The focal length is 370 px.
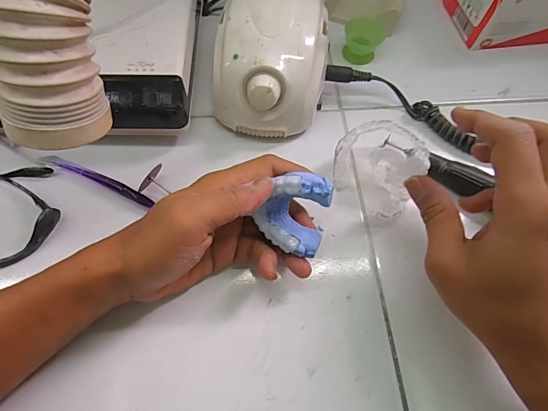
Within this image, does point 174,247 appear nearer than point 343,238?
Yes

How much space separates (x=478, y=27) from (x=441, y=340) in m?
0.33

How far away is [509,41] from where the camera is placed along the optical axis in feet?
1.41

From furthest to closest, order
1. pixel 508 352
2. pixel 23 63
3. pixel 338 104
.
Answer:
pixel 338 104
pixel 508 352
pixel 23 63

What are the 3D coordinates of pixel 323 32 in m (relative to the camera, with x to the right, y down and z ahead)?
(0.045, -0.159, 0.339)

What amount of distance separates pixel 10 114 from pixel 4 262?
0.16 m

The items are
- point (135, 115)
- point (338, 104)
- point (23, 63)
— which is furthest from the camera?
point (338, 104)

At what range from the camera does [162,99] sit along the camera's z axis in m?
0.31

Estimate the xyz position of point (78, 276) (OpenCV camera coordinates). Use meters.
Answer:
(-0.126, 0.046, 0.234)

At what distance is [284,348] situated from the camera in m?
0.28

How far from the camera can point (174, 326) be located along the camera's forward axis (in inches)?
11.19

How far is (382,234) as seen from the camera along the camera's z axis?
32.7 centimetres

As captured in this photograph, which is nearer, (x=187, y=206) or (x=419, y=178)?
(x=187, y=206)

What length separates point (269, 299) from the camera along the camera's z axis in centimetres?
29.8

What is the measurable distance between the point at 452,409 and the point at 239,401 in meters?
0.15

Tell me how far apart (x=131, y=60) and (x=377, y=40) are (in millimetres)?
260

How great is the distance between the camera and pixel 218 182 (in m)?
0.26

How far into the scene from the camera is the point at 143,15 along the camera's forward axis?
33.2 centimetres

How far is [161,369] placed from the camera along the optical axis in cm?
27.2

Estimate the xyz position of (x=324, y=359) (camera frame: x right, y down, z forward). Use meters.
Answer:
(0.037, 0.115, 0.283)

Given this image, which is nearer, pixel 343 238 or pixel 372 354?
pixel 372 354

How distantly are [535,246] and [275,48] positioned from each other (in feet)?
0.77
